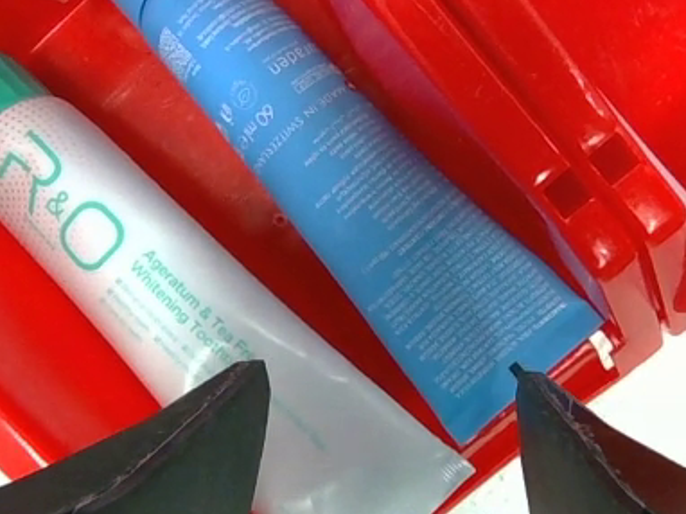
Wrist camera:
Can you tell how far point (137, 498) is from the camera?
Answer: About 83 mm
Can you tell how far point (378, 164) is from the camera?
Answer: About 162 mm
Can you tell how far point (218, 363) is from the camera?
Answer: About 168 mm
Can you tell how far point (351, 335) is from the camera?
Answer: About 198 mm
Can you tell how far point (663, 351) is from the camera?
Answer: About 205 mm
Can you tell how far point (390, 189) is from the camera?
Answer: About 161 mm
